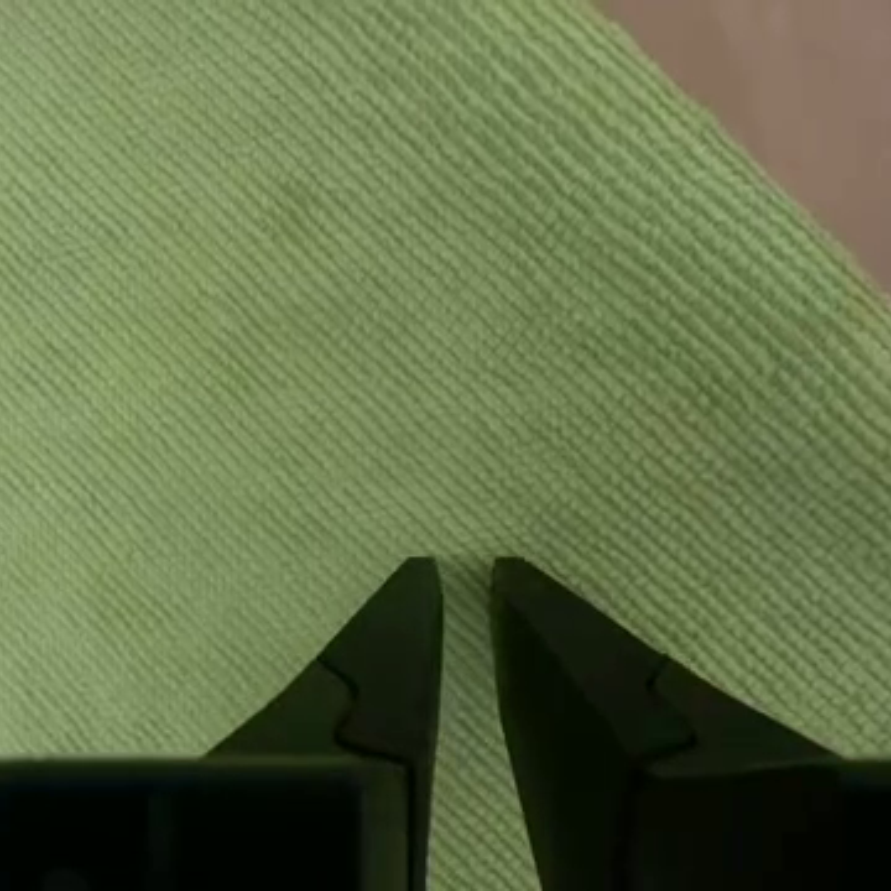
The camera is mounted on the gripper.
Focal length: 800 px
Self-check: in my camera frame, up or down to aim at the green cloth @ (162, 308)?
up
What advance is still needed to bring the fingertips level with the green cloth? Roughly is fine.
3 cm
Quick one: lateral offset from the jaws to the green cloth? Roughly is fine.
left 5 cm
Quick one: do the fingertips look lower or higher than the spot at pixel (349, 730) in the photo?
higher
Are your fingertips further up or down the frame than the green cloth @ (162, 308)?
down
